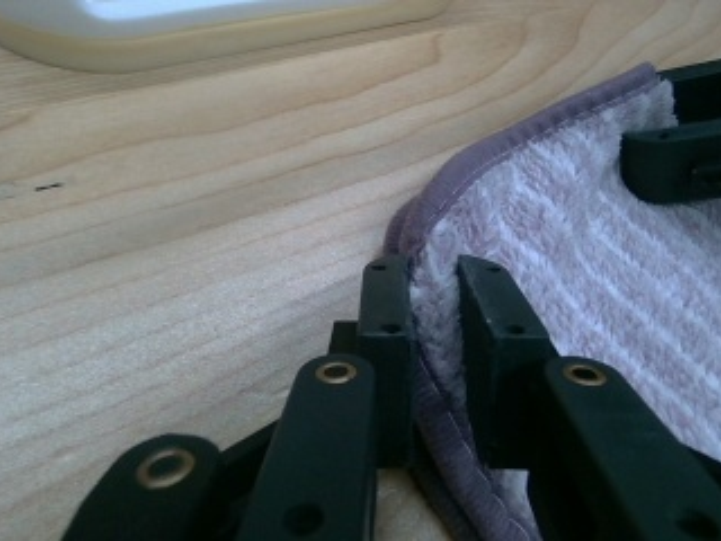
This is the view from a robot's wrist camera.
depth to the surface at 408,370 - 7.4 centimetres
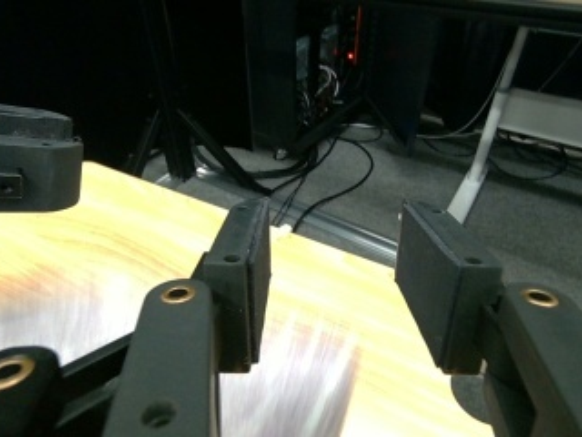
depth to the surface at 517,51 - 118.0 centimetres
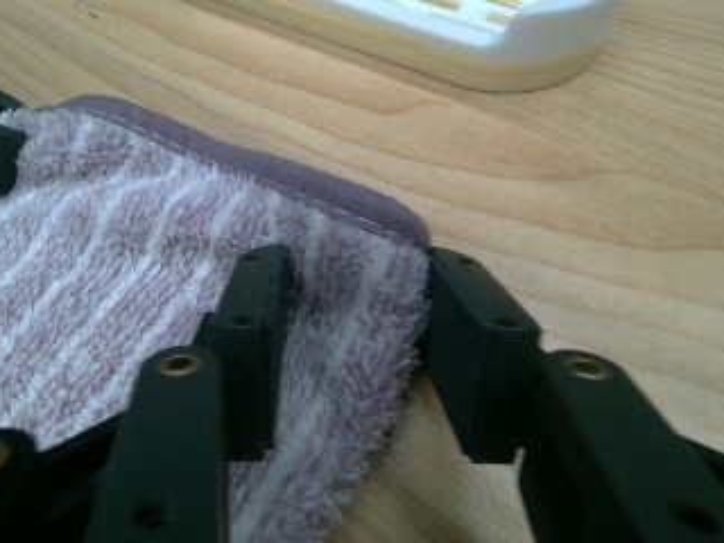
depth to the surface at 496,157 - 14.1 centimetres
